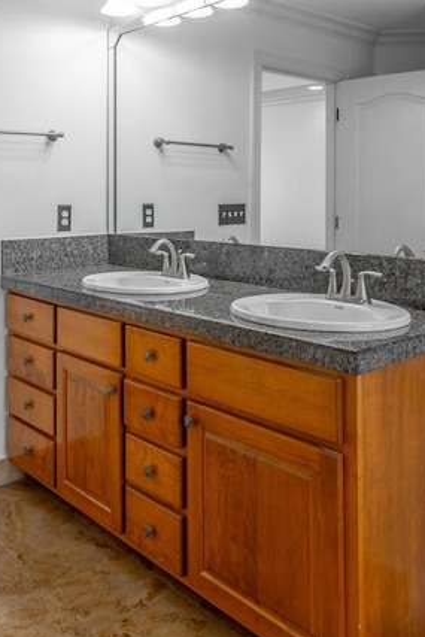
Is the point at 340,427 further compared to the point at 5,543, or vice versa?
the point at 5,543

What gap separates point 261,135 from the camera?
2414mm

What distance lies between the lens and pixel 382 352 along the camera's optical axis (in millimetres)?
1541

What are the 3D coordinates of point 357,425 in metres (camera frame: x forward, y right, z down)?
(1.54, 0.31, 0.21)

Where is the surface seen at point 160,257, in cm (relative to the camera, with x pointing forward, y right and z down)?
(284, -22, -26)

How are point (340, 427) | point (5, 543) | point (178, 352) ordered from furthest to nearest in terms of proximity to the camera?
point (5, 543) → point (178, 352) → point (340, 427)

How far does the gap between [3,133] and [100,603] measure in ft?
5.57

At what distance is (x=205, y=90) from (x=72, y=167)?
0.70 meters

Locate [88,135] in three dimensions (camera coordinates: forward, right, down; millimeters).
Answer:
(2939, -552, -819)

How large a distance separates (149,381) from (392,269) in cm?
79

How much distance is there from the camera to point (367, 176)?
81.4 inches

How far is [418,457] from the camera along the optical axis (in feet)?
5.76

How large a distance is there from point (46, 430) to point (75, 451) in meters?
0.22

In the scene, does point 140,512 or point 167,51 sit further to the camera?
point 167,51

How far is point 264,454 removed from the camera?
178cm

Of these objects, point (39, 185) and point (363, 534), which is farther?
point (39, 185)

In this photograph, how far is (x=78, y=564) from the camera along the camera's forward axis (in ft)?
7.89

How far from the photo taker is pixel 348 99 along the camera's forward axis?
211 cm

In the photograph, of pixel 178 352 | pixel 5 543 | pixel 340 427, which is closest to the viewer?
pixel 340 427

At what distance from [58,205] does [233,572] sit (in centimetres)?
164

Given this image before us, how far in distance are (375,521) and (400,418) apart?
23 centimetres

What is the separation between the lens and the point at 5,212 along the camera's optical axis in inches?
108

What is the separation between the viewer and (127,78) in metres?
2.90
